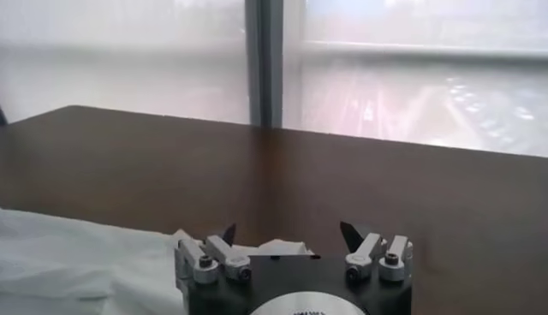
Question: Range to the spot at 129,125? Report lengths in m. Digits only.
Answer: 0.724

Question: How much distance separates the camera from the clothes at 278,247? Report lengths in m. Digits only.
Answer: 0.314

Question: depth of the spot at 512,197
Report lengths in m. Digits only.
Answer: 0.414

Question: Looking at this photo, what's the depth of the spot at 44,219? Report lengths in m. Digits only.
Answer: 0.371

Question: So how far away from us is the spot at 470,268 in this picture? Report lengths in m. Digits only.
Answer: 0.300

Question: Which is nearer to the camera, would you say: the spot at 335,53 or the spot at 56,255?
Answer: spot at 56,255

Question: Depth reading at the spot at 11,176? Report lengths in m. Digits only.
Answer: 0.499

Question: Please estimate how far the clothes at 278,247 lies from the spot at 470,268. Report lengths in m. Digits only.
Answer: 0.208

